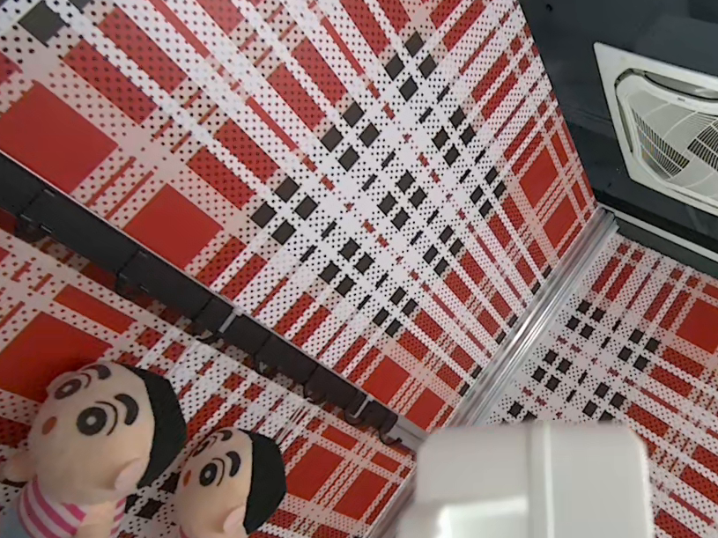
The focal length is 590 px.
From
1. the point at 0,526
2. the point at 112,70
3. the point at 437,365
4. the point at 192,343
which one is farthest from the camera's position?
the point at 437,365

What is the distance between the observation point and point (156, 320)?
25.85 inches

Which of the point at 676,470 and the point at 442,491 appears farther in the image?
the point at 676,470

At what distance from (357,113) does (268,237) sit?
0.510 ft

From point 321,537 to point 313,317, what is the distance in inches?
14.21

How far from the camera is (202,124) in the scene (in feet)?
1.949

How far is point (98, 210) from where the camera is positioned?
58.3 cm

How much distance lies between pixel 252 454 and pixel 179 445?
0.328ft

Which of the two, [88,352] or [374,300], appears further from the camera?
[374,300]

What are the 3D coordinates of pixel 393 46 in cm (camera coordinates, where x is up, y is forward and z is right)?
(22.6, 66.1, 4.4)

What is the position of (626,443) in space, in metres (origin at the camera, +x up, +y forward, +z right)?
(-0.022, 0.073, 0.036)

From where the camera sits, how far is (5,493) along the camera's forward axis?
65.8 centimetres

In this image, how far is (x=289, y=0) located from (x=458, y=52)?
0.699ft

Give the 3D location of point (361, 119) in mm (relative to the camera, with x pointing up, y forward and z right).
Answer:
(153, 675, 11)

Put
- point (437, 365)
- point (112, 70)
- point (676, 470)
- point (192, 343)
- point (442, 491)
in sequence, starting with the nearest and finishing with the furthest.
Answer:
point (442, 491) < point (112, 70) < point (192, 343) < point (676, 470) < point (437, 365)

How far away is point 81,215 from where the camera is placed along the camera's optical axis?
0.537 metres

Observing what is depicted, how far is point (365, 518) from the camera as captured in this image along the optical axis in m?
0.957

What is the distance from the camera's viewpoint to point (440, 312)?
0.867m

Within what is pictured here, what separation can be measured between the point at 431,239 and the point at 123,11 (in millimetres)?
414

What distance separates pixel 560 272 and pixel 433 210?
1.118ft

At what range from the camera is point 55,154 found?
54.9cm

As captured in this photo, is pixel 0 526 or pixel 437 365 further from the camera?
pixel 437 365

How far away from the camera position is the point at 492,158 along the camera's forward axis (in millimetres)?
804
